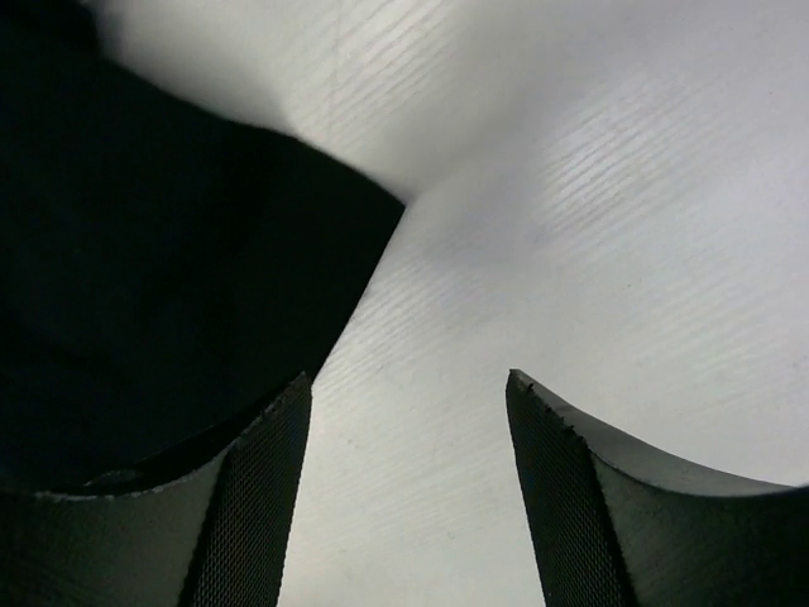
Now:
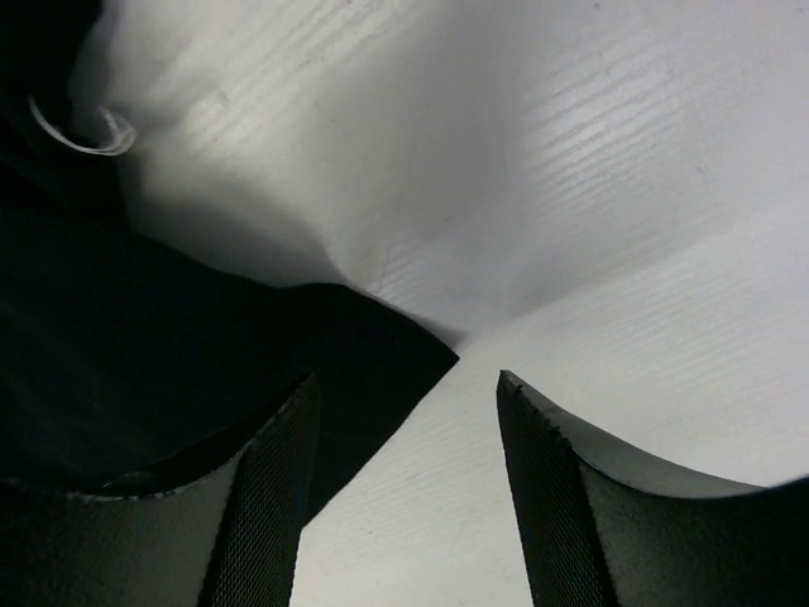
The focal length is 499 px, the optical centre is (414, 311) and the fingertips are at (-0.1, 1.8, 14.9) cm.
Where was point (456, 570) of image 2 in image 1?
[441, 491]
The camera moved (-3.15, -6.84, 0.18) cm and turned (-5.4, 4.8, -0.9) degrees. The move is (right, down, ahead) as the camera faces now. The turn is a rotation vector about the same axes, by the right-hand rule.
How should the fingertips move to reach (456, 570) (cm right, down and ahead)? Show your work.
Match in image 1: (441, 491)
Lens distortion: small
Corrected for the turn = (441, 491) rotated by (5.4, -4.8, 0.9) degrees = (397, 439)
Parallax in y = 439 - 570 = -131 px
Pixels from centre = 439 - 311 = 128 px
Depth = (focal length * move down - pixels from centre * move ahead) / parallax = (499 * (-6.84) - 128 * 0.18) / (-131) = (-3413.16 - 23.04) / (-131) = -3436.2 / (-131) = 26.2 cm
Right of the camera ≈ 2.2 cm
Down from the camera ≈ 13.8 cm
Offset = (right, down, depth) - fingertips = (2.2, 13.8, 26.2) - (-0.1, 1.8, 14.9) = (2.3, 12.0, 11.3) cm
Between the fingers? no
